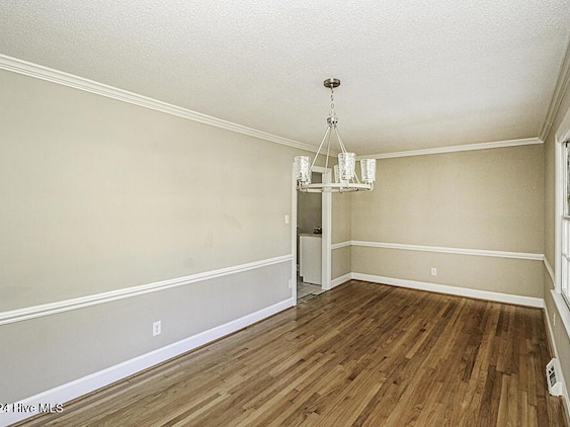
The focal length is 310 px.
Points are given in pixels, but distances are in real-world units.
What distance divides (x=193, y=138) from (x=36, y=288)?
1.85 meters

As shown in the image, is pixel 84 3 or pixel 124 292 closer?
pixel 84 3

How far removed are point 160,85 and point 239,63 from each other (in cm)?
82

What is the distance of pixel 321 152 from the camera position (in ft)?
17.4

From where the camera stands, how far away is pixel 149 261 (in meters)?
2.93

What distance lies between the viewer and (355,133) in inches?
160

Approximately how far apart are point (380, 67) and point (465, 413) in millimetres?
2511

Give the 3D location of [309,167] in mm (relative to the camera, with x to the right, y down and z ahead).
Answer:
(187, -348, 2352)

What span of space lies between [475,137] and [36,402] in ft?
17.6

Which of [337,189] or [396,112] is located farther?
[396,112]

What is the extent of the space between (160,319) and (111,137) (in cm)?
171

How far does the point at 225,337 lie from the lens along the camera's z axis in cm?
356

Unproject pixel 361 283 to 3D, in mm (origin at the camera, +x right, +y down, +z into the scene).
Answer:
(1449, 1317, 5792)

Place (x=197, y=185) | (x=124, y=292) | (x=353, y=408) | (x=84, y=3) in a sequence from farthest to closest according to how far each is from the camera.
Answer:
(x=197, y=185), (x=124, y=292), (x=353, y=408), (x=84, y=3)

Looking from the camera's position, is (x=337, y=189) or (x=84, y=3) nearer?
(x=84, y=3)

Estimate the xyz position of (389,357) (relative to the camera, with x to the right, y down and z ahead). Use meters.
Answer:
(1.03, 1.41, 3.02)

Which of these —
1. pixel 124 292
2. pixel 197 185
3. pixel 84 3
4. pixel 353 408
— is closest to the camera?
pixel 84 3

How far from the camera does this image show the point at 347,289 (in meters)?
5.41

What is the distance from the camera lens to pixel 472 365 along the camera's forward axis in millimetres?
2825

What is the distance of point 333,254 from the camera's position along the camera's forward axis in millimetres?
5581

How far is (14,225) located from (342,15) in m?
2.46

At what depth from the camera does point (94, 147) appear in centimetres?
256

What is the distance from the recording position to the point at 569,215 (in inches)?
98.6
